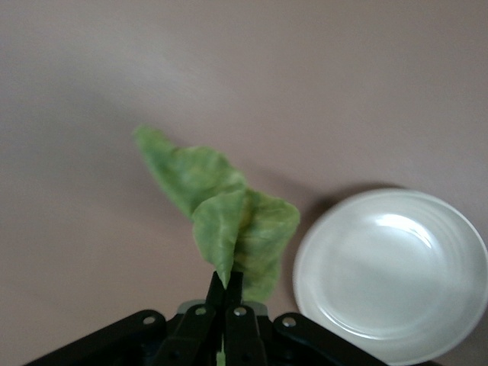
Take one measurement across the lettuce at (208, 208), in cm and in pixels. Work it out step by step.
Real span ~ 8.8 cm
Opposite edges: (146, 163), (280, 261)
Span in pixels = sqrt((280 - 146)**2 + (261 - 163)**2) = 166 px
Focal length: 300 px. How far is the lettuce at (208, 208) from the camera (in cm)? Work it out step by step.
Depth = focal length * real span / span in pixels = 300 * 8.8 / 166 = 15.9 cm
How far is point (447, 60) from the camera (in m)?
0.295
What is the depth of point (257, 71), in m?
0.314
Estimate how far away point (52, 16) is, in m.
0.325
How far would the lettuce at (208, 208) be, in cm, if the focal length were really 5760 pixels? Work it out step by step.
Depth = focal length * real span / span in pixels = 5760 * 8.8 / 166 = 305.3 cm
